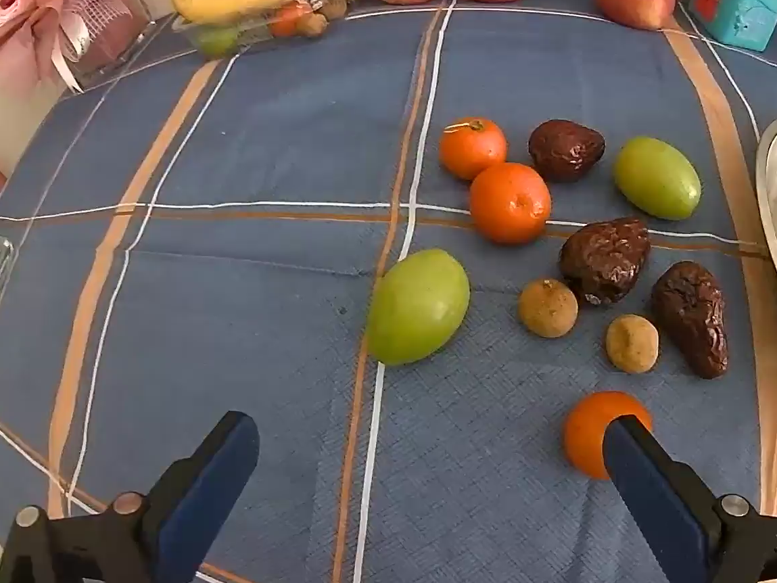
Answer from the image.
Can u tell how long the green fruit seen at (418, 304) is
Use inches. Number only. 2.1
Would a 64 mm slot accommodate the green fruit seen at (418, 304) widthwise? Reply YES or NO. YES
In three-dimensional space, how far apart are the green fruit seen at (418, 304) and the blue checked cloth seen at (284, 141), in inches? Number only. 6.6
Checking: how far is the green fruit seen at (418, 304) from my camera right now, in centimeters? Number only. 16.3
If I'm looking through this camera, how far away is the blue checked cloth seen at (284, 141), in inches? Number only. 10.1
